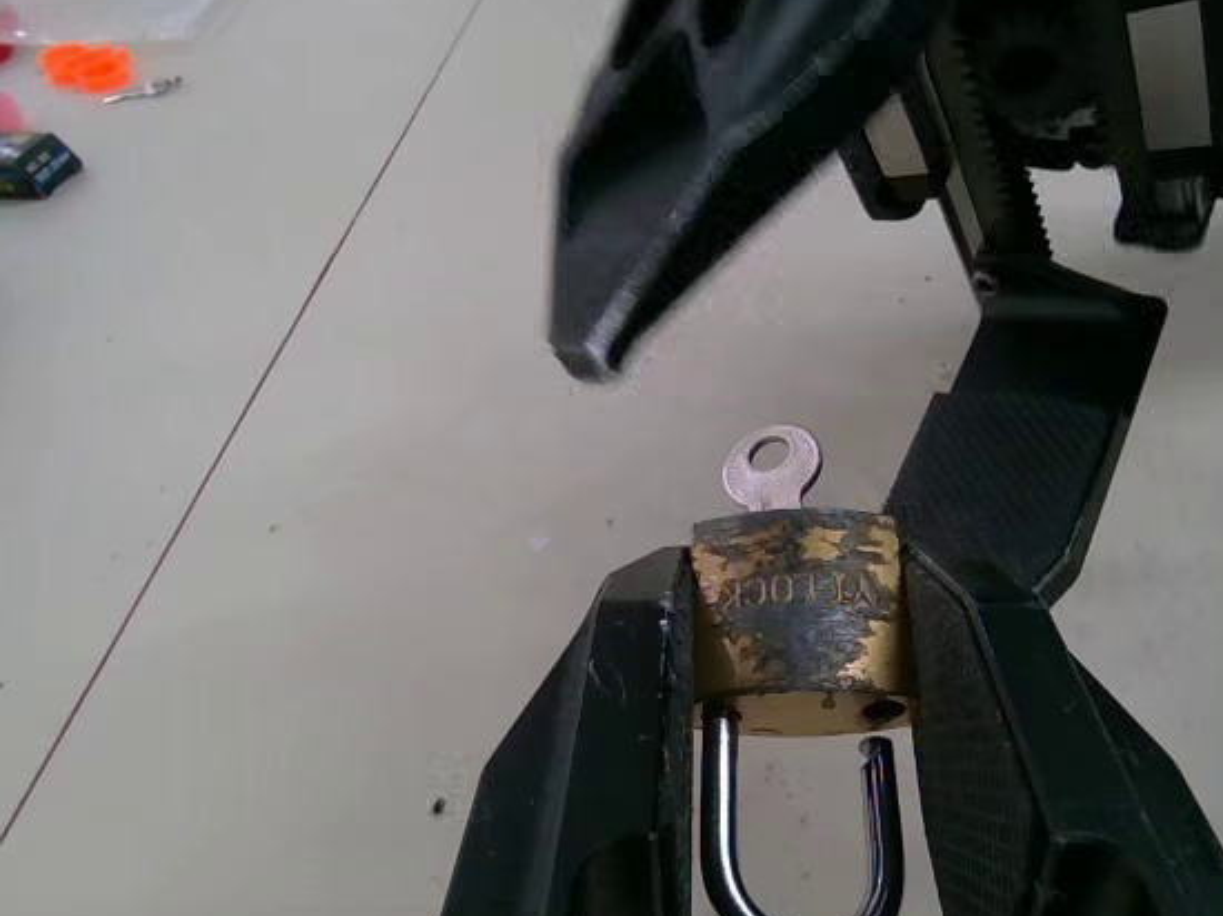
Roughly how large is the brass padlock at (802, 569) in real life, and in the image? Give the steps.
True span ~ 3.7 cm
Edge pixels: (800, 429), (805, 734)
Span in pixels = sqrt((805 - 800)**2 + (734 - 429)**2) = 305 px
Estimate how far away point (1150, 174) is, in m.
0.113
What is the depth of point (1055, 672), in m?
0.068
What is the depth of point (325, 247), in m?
0.308
